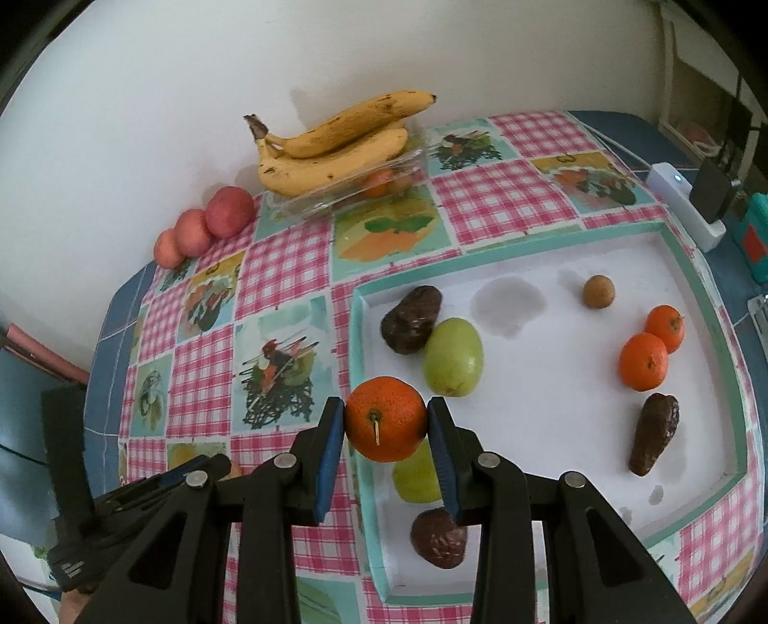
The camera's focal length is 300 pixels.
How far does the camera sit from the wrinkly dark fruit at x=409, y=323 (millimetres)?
193 mm
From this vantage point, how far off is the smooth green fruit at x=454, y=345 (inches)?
6.8 in
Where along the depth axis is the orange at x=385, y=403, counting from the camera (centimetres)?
11.3 cm
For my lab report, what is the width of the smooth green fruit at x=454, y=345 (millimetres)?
36 mm
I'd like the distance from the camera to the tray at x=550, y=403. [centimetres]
17.0 cm
